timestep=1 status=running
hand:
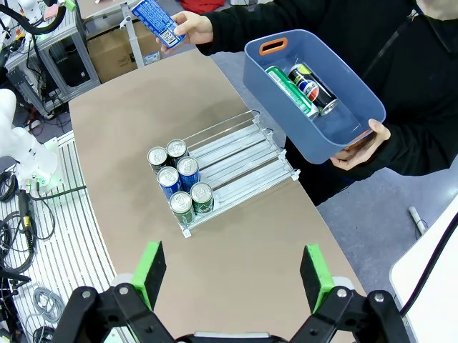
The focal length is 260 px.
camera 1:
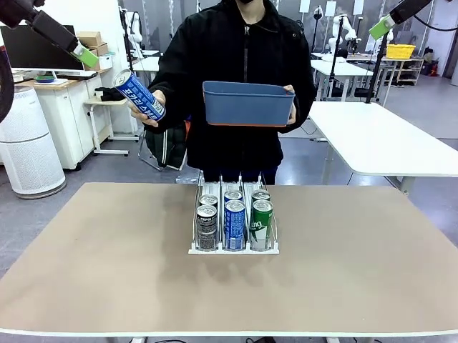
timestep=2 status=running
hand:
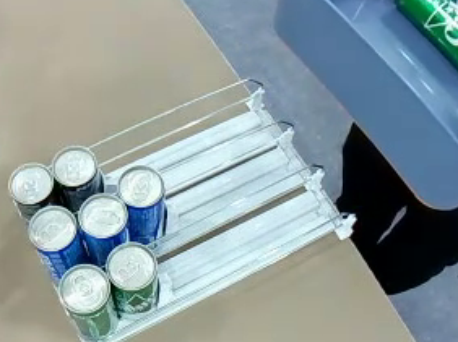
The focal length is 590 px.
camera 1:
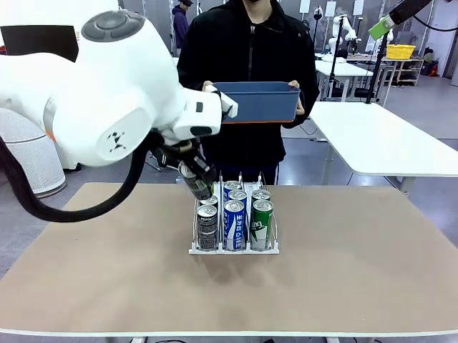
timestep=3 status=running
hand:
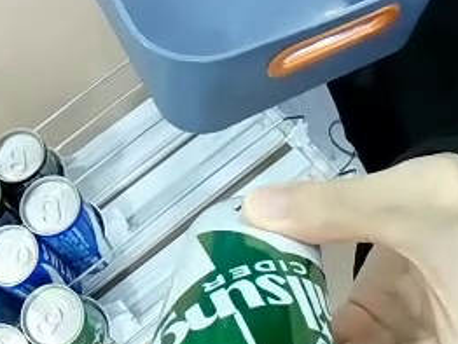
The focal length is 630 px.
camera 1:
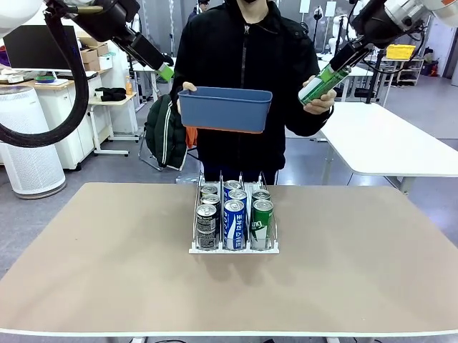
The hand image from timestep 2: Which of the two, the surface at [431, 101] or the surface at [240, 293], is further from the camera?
The surface at [240, 293], I'd say.
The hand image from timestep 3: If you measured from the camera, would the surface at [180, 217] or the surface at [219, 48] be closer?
The surface at [219, 48] is the nearer one.
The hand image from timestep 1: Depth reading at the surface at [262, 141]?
I'd estimate 0.808 m.
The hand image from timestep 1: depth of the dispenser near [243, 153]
Around 0.787 m.
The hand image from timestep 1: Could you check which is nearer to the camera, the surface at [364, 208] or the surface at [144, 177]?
The surface at [144, 177] is nearer.
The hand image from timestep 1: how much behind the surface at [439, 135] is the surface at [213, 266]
0.222 m.
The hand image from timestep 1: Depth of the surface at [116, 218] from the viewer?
Approximately 0.697 m.
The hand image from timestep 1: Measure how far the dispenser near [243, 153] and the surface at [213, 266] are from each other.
Roughly 0.348 m.
